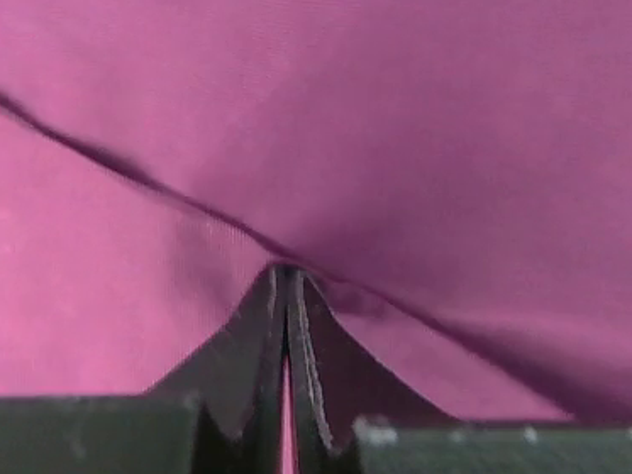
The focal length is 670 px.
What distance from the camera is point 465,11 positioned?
0.11 metres

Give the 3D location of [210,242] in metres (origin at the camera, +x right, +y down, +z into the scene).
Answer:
(-0.023, 0.001, 0.148)

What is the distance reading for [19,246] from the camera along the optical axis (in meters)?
0.16

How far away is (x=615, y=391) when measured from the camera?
5.86 inches

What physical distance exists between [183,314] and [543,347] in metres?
0.08

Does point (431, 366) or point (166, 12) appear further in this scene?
point (431, 366)

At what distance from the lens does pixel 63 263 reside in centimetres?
15.7

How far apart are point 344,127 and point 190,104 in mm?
30

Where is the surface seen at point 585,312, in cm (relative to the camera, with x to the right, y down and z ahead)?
(5.4, 1.5, 13.6)

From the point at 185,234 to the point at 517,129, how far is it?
0.240 ft

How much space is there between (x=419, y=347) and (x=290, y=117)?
59 mm

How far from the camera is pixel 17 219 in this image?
153 mm

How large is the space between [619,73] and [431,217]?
41 millimetres

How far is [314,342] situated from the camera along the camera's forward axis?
0.10 metres

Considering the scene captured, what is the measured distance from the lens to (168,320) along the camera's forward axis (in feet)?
0.52

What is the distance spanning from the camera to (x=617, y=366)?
0.473 ft

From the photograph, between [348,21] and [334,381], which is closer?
[334,381]

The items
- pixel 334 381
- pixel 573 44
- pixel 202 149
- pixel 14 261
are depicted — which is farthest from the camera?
pixel 14 261

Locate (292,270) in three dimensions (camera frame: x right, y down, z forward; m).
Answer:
(-0.005, 0.007, 0.143)

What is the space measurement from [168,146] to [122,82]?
1.6 cm

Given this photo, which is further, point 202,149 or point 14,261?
point 14,261

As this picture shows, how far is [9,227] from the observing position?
0.507 feet

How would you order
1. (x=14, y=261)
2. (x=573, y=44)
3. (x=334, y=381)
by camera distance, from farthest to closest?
(x=14, y=261) > (x=573, y=44) > (x=334, y=381)
